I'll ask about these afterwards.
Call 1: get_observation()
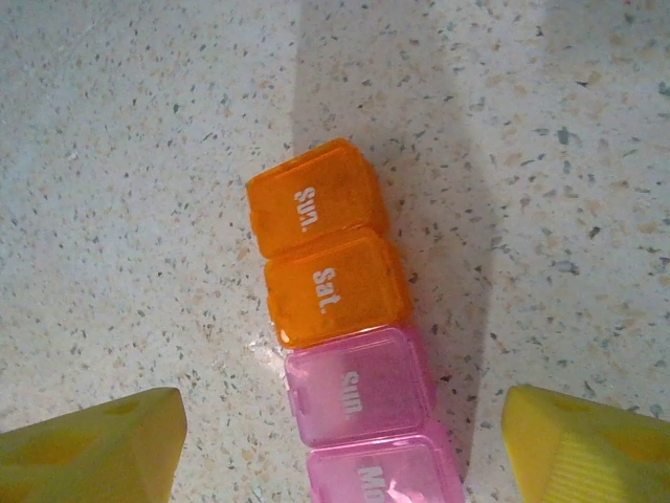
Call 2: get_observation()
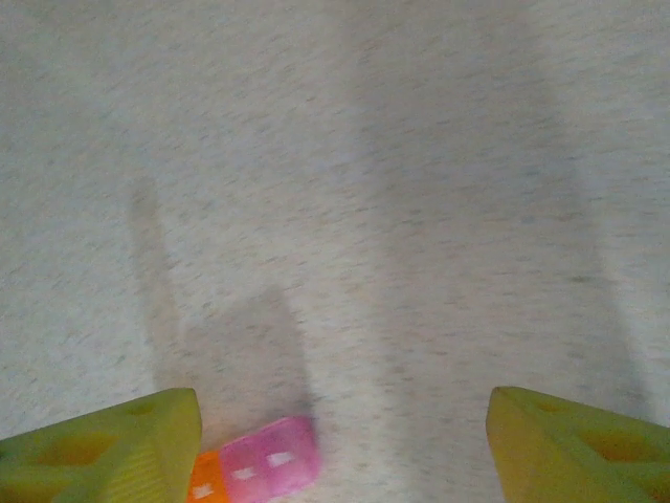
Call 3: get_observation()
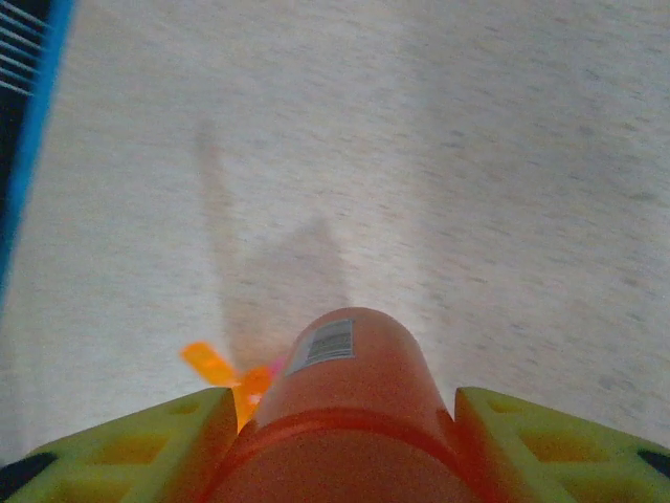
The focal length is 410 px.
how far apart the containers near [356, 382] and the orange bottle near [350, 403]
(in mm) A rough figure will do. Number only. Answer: 10
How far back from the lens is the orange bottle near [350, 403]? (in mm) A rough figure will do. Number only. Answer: 69
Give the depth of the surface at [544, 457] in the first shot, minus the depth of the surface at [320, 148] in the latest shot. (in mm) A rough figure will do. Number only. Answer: -243
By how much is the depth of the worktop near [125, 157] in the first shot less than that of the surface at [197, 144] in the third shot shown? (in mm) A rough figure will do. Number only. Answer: 206
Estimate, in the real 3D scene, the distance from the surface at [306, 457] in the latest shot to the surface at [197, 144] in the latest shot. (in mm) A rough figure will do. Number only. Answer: 388
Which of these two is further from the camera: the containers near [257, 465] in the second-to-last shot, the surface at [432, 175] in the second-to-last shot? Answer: surface at [432, 175] in the second-to-last shot
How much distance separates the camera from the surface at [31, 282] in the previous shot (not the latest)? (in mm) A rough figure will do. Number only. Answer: 382
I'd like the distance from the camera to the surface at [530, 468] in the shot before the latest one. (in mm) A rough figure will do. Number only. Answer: 74
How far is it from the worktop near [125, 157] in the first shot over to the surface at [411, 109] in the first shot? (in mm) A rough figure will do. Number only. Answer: 136
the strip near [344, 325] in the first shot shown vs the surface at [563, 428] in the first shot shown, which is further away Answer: strip near [344, 325] in the first shot shown
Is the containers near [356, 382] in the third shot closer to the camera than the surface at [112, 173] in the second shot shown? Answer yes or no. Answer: Yes.
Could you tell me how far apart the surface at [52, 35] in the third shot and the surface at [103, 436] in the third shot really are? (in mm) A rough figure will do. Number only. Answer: 803
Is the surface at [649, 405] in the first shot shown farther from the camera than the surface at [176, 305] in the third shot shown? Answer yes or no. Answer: No.
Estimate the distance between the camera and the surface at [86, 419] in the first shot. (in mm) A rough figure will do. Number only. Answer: 73
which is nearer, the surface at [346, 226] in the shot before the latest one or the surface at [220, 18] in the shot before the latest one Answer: surface at [346, 226] in the shot before the latest one
